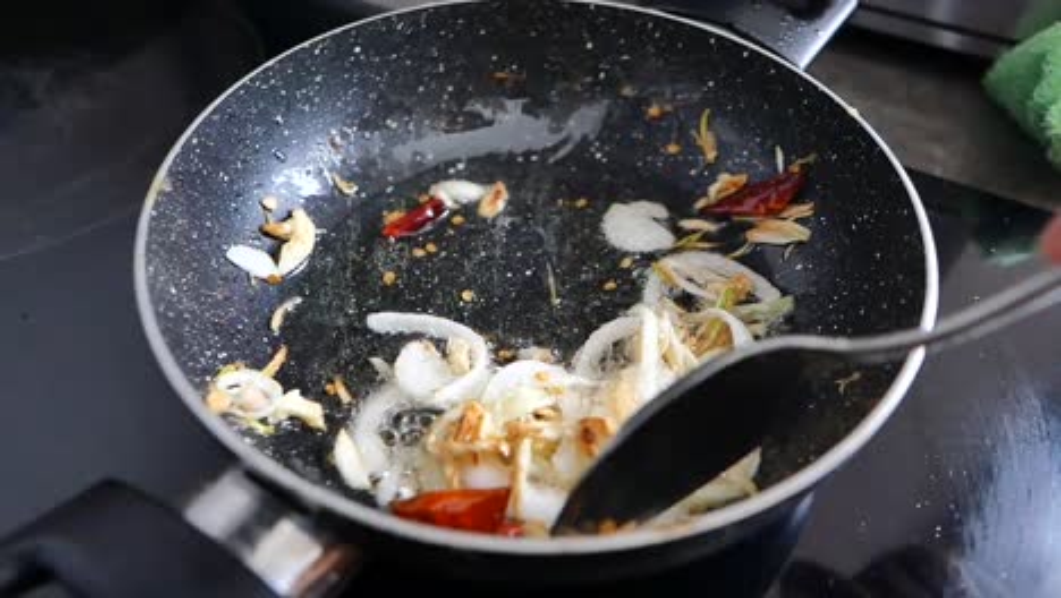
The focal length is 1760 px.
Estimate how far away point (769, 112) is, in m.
0.60
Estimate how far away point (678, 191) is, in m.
0.61
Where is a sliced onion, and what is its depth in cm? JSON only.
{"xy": [715, 272], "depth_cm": 57.9}
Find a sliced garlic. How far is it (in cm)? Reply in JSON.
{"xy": [298, 243], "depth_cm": 58.5}
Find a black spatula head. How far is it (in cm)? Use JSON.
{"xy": [690, 436], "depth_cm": 46.5}
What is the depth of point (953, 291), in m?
0.59
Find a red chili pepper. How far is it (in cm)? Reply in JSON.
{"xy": [456, 508], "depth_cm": 48.0}
